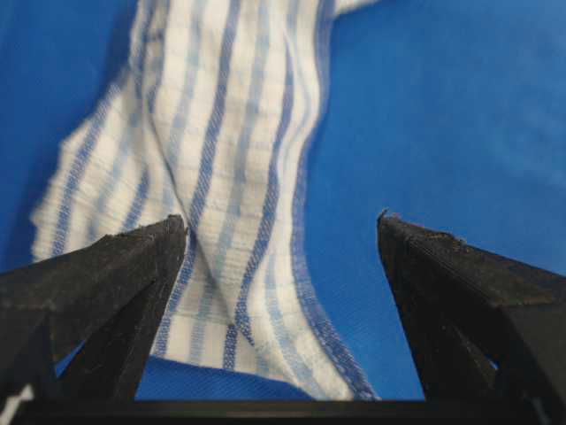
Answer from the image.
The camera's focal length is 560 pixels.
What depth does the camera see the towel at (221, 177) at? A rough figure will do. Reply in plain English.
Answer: The camera is separated from the towel at (221, 177) by 23 centimetres.
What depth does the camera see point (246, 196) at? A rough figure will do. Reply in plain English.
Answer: The camera is separated from point (246, 196) by 23 centimetres.
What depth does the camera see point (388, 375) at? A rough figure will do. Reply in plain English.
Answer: The camera is separated from point (388, 375) by 23 centimetres.
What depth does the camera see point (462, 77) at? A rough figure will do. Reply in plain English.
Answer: The camera is separated from point (462, 77) by 27 centimetres.
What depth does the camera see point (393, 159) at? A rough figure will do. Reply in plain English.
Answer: The camera is separated from point (393, 159) by 26 centimetres.
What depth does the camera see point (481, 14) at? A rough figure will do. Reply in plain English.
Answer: The camera is separated from point (481, 14) by 28 centimetres.
